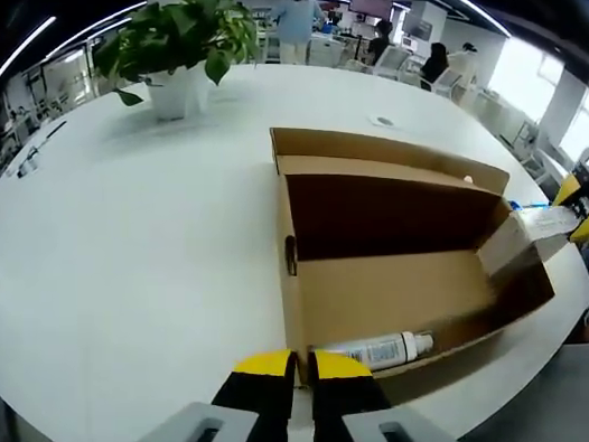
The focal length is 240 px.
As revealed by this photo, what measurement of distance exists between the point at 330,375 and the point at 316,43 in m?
3.154

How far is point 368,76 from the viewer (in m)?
0.880

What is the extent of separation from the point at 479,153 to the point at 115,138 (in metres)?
0.973

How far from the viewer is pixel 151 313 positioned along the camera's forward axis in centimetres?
18.9

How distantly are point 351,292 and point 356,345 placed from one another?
0.064 meters

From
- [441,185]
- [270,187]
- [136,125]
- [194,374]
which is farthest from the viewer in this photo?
[136,125]

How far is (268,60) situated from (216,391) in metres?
3.233

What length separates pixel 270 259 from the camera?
242 millimetres

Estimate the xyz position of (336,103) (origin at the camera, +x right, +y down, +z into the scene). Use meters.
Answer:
(0.106, -0.310, 0.556)

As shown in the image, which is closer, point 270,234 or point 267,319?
point 267,319

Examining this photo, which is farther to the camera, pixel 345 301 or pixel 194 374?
pixel 345 301

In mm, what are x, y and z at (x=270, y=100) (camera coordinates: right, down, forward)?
(-62, -304, 533)

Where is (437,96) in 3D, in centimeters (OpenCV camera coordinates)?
(70.6, -65.1, 91.2)

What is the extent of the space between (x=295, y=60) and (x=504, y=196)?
9.132 ft

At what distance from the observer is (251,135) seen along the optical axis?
40.4 centimetres

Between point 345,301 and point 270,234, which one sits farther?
point 270,234

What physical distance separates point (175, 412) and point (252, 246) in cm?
18.7

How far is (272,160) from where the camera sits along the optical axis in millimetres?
355

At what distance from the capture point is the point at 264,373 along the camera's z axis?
0.078 meters

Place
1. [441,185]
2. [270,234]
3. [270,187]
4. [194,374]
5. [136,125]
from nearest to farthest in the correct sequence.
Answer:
[194,374] < [441,185] < [270,234] < [270,187] < [136,125]

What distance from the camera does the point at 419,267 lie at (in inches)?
9.62

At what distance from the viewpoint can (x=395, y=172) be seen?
28.8 centimetres

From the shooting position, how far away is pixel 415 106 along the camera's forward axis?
67.1 centimetres
